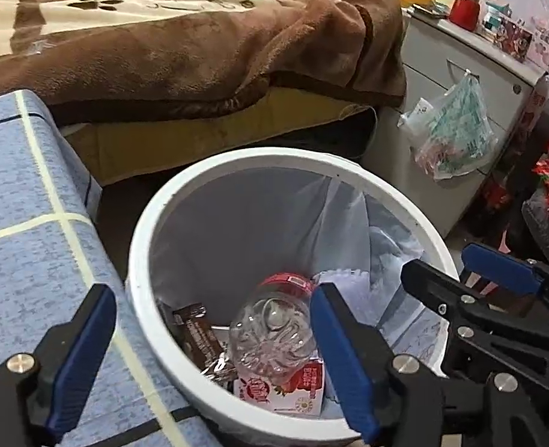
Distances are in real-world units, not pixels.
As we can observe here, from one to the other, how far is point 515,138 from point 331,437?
3.263 feet

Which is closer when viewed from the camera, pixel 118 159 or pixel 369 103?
pixel 118 159

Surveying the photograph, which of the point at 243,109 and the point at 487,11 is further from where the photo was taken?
the point at 487,11

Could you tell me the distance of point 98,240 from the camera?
0.233 m

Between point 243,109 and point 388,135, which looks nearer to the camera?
point 243,109

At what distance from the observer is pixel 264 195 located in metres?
0.327

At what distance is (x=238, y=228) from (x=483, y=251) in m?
0.206

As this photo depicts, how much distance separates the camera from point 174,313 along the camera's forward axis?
273 millimetres

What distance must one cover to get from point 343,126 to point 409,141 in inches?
8.29

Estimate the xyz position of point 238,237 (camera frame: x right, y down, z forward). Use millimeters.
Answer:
(-32, 13, 332)

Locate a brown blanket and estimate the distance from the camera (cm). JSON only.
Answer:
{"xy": [127, 39], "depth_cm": 53.3}

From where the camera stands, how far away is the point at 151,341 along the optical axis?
182 millimetres

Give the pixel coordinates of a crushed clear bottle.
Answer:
(274, 331)

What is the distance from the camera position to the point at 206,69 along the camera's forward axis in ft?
2.030

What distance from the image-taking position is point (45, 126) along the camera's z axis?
0.962 feet

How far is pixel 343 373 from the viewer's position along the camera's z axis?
0.092m

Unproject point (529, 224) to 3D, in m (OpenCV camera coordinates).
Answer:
(0.421, 0.011, 0.501)

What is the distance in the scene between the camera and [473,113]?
2.607ft

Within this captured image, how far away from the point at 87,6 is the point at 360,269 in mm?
793

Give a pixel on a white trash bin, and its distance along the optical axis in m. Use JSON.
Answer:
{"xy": [151, 219], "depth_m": 0.238}
